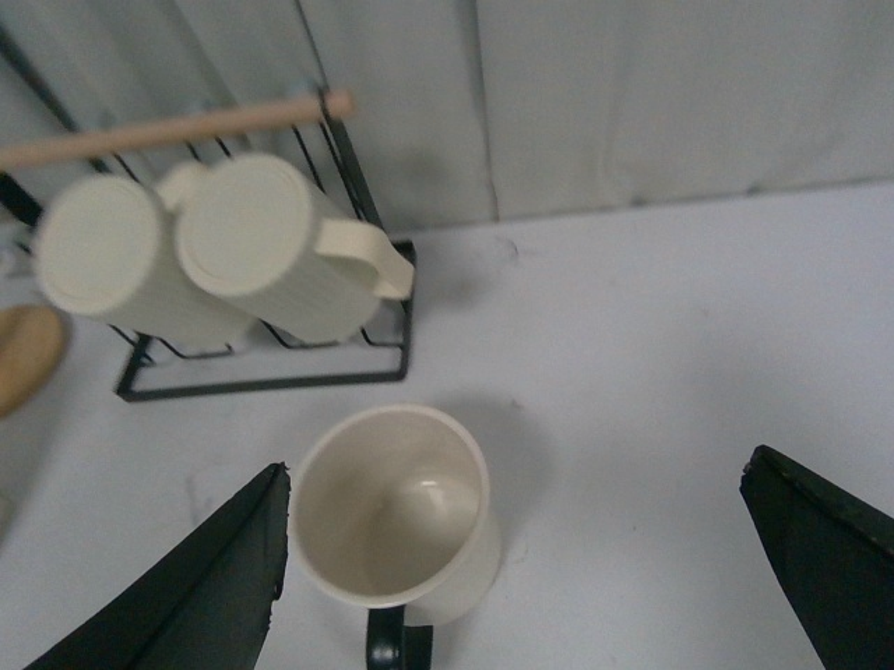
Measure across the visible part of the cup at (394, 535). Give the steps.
Real span ≈ 9.8 cm
Edges: (371, 411), (411, 623)
Span in pixels = √((411 - 371)² + (623 - 411)²) = 216 px
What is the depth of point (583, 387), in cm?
36.1
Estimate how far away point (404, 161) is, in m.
0.398
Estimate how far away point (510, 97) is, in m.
0.348
